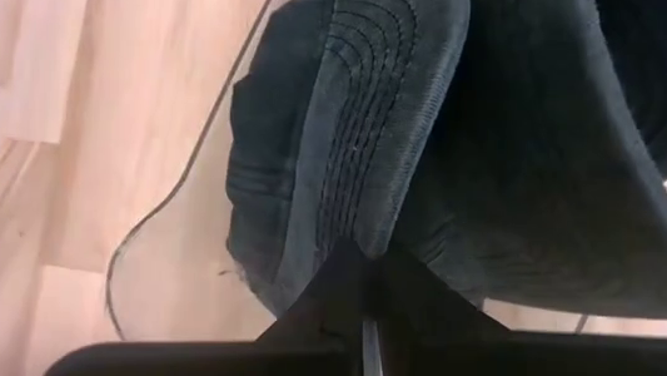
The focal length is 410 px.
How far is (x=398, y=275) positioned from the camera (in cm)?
8.2

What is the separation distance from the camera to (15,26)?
9.35 inches

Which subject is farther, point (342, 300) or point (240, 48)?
point (240, 48)

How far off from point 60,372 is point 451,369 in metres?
0.043

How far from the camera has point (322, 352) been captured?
35mm

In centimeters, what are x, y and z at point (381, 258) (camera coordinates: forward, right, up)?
(9.1, 1.1, -1.6)

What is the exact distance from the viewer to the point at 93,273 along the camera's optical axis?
23.3 centimetres

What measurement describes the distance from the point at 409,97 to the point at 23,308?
26.3cm

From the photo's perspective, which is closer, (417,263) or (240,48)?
(417,263)

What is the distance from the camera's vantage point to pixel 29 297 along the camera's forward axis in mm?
235

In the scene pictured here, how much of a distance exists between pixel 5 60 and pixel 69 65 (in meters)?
0.041

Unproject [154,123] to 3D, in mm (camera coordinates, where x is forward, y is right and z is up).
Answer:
(232, -104, 37)

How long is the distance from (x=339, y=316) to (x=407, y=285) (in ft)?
0.060

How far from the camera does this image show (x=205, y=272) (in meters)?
0.229

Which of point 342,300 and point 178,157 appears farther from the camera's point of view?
point 178,157

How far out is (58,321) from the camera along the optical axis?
0.768 feet

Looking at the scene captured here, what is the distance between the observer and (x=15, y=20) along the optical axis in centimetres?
23.7

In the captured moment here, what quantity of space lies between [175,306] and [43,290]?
0.271 feet

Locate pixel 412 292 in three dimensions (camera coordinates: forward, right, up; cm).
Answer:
(7.4, 1.4, -1.9)

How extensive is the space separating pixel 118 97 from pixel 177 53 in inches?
1.71

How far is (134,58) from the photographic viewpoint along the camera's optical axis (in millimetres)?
233
